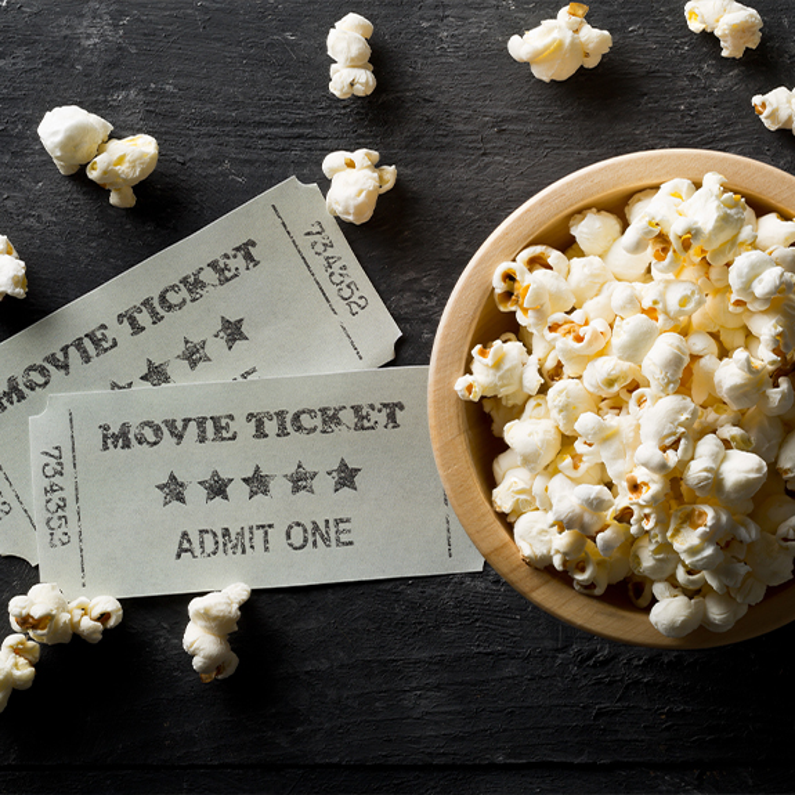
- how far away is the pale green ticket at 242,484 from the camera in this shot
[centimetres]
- Estimated at 26.8 centimetres.
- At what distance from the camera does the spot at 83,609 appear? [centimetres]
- It's 26.5 centimetres away.
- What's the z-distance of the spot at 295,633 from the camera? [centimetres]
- Roughly 26.8 centimetres from the viewpoint.
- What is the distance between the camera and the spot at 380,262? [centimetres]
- I'd estimate 26.3 centimetres.
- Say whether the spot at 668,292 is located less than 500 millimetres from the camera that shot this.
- Yes.
